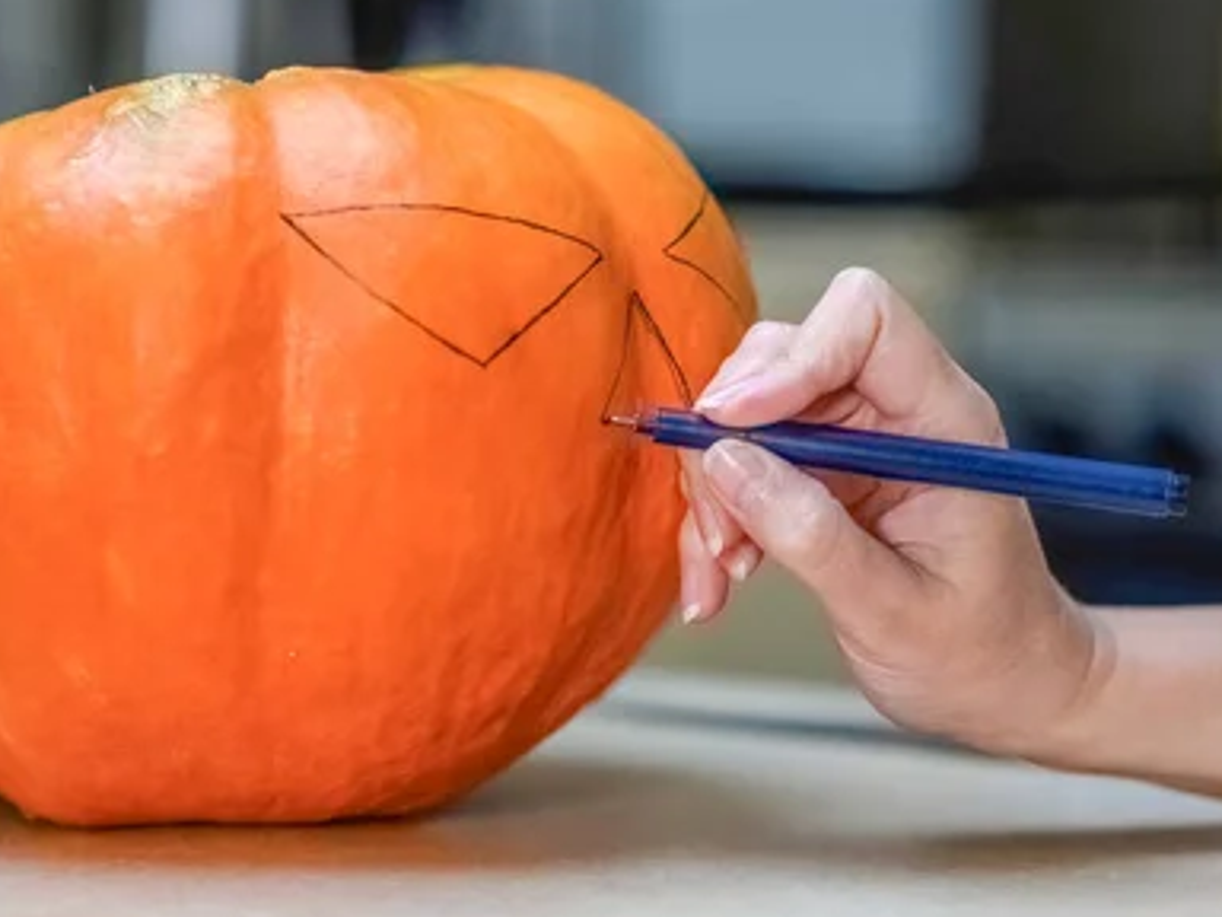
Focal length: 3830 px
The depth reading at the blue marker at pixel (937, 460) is 916 mm.
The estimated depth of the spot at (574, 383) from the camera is 939 mm.
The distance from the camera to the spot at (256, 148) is 931 mm.
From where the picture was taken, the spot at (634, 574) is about 980 mm away.
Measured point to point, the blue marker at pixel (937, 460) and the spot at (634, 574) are 101 mm apart.
